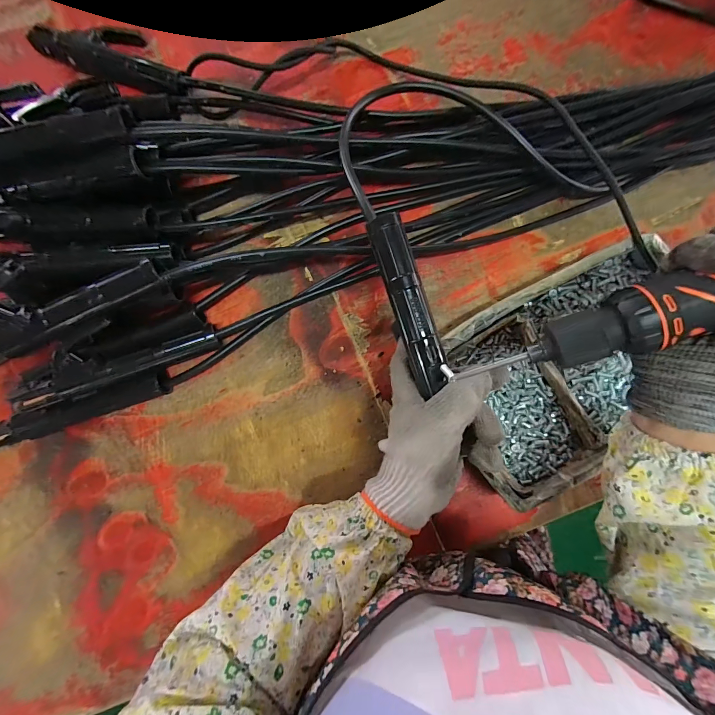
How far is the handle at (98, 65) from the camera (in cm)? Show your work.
Edge pixels: (27, 32), (187, 77)
Actual size ≈ 19.5 cm
Size in the image = √((187 − 27)² + (77 − 32)²) = 166 px
Focal length ≈ 330 px
Distance from the camera = focal length × actual size ÷ size in the image = 330 × 19.5 ÷ 166 = 38.8 cm
